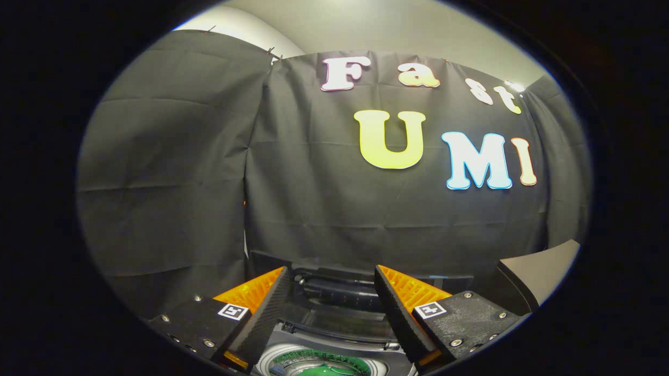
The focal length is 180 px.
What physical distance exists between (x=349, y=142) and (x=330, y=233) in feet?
1.544

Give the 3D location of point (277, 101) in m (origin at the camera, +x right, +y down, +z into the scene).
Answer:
(-0.297, -0.526, 0.790)

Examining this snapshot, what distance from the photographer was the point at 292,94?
809 millimetres

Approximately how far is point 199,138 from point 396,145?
0.834 meters

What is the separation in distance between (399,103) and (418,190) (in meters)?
0.507

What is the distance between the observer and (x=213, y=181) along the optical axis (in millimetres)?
583

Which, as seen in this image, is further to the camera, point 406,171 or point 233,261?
point 406,171

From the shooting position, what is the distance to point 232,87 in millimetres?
627

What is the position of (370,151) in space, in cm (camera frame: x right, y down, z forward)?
(16.0, -18.4, 75.5)

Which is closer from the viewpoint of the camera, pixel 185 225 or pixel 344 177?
pixel 185 225

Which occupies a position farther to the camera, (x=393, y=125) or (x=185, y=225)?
(x=393, y=125)

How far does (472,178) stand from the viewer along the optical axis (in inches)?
24.53

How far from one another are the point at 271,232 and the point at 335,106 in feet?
2.443

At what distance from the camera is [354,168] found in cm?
75.3

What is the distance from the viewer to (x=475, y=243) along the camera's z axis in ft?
1.907

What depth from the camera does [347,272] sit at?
21.9cm

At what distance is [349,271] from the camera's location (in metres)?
0.221
